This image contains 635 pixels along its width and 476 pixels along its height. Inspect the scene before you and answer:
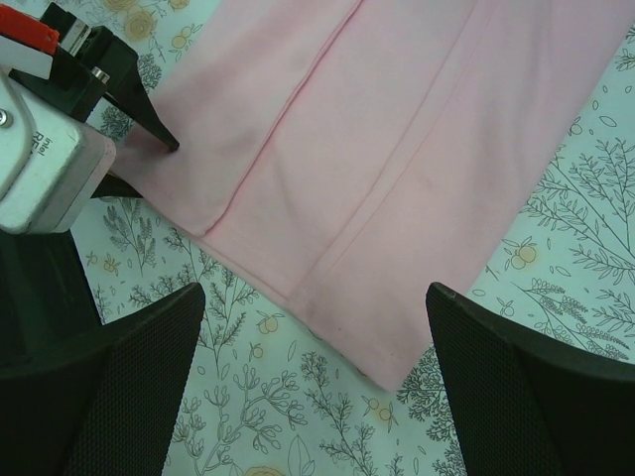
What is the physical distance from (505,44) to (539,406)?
25.7 cm

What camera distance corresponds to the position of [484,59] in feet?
0.839

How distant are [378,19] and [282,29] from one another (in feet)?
0.235

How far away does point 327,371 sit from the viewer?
0.805 ft

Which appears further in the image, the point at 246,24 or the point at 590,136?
the point at 246,24

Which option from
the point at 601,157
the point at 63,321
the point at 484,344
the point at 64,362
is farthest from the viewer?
the point at 63,321

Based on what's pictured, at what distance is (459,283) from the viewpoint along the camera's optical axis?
0.239m

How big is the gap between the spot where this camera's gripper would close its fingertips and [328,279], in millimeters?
106

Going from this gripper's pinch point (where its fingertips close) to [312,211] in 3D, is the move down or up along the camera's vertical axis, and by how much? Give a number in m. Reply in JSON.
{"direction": "up", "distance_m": 0.040}

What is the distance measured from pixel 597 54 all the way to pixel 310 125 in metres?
0.190

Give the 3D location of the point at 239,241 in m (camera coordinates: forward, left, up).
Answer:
(0.270, 0.054, 0.001)

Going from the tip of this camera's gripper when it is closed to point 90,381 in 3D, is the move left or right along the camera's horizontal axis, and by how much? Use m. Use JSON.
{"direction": "left", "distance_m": 0.043}

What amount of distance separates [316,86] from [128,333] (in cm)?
23.2

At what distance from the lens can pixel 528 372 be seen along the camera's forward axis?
3.03 inches

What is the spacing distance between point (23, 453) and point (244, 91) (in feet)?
0.884

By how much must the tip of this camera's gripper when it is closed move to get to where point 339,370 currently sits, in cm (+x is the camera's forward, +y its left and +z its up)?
(9.5, -1.5, -6.1)

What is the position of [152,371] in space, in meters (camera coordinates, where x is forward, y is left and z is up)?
(0.103, 0.044, -0.034)

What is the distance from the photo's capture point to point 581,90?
24.3 centimetres

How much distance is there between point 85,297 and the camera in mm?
287

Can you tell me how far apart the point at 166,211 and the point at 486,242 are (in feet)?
0.720

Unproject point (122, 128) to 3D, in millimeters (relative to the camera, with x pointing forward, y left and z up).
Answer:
(304, 153, 90)

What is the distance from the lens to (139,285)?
0.279m

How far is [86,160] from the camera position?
12.4 cm

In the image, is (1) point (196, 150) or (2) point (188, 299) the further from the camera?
(1) point (196, 150)

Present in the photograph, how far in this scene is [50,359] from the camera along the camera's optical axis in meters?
0.077

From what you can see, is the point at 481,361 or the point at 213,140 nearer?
the point at 481,361

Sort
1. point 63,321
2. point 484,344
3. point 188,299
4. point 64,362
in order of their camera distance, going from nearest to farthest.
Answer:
point 64,362
point 484,344
point 188,299
point 63,321
